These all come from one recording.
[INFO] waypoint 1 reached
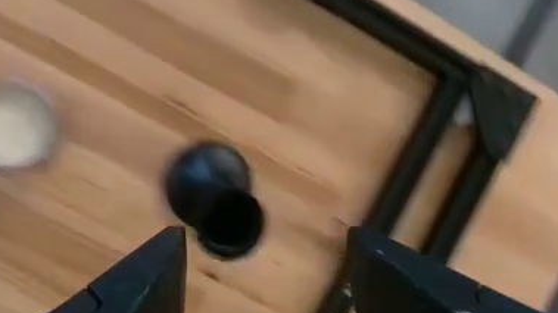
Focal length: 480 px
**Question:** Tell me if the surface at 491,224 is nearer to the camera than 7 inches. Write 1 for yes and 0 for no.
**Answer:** 0

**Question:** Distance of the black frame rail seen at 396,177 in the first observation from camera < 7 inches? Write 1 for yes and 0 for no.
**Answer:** 0

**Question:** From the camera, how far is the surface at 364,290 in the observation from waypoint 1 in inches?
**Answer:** I'd say 3.8 inches.

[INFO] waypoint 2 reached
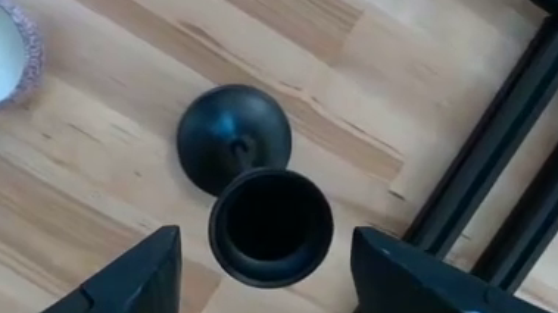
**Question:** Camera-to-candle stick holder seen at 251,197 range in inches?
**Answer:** I'd estimate 5.2 inches.

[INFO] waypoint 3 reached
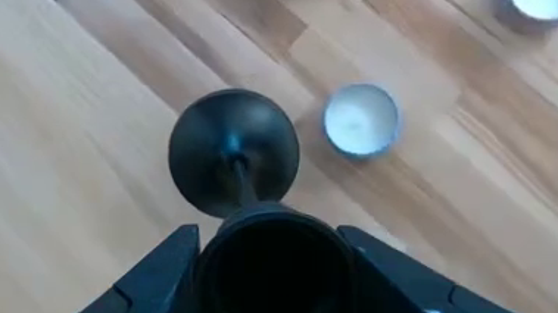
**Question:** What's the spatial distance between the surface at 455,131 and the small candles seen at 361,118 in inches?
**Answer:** About 3.3 inches.

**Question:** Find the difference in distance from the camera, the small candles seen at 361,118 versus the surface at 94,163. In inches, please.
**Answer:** Something like 3.8 inches.

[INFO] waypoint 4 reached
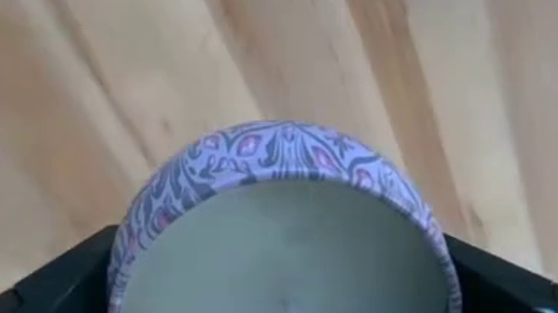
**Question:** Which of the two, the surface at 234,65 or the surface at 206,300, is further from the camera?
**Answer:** The surface at 234,65 is further away.

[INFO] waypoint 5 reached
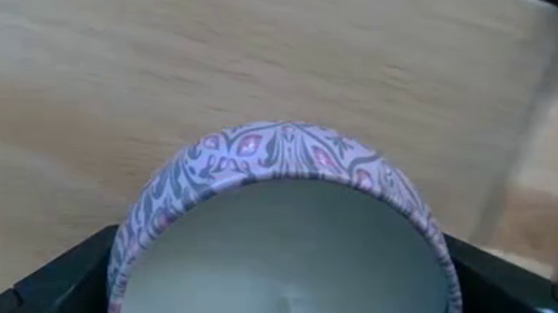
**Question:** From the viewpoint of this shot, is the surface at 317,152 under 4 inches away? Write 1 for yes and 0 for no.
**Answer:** 1

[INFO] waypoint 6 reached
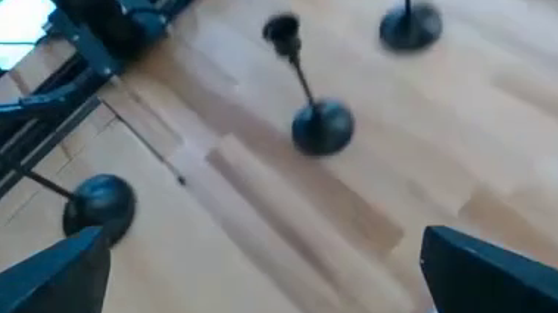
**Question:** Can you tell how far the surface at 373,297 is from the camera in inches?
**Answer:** It's about 17.9 inches away.

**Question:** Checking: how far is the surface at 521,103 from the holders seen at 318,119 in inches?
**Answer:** About 7.9 inches apart.

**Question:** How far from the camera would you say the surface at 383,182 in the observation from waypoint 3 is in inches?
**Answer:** Roughly 16.7 inches from the viewpoint.

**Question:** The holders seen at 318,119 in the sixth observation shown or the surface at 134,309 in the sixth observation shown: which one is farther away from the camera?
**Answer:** The more distant is the holders seen at 318,119 in the sixth observation shown.

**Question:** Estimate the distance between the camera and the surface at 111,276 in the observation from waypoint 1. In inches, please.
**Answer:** I'd say 3.0 inches.

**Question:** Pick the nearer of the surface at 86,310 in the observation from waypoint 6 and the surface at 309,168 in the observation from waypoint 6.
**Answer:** The surface at 86,310 in the observation from waypoint 6 sits closer.

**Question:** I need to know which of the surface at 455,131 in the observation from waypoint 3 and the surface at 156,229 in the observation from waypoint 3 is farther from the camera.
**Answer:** That would be the surface at 455,131 in the observation from waypoint 3.

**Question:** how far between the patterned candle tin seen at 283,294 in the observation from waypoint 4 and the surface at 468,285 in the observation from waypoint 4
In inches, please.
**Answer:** Estimated: 1.3 inches.

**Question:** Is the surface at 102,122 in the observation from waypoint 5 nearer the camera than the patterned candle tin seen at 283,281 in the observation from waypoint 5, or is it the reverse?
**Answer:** The patterned candle tin seen at 283,281 in the observation from waypoint 5 is the nearer one.

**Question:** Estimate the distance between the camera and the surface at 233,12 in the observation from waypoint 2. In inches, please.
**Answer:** Approximately 11.0 inches.

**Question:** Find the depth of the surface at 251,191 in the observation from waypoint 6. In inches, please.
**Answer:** Maybe 21.2 inches.

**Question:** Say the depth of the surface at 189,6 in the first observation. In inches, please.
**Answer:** That's 14.4 inches.

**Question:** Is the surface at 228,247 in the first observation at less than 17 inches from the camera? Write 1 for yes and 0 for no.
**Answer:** 1

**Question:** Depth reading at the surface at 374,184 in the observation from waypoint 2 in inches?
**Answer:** It's about 12.4 inches away.

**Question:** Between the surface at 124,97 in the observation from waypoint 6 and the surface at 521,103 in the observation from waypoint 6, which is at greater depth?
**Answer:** The surface at 124,97 in the observation from waypoint 6, I'd say.

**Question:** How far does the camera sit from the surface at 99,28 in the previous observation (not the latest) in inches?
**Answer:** 9.1 inches or so.

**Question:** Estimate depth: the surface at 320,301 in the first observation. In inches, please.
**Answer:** About 16.0 inches from the camera.

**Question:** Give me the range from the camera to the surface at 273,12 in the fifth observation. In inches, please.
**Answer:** I'd estimate 9.8 inches.

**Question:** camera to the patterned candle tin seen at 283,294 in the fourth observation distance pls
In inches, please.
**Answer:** About 3.5 inches from the camera.

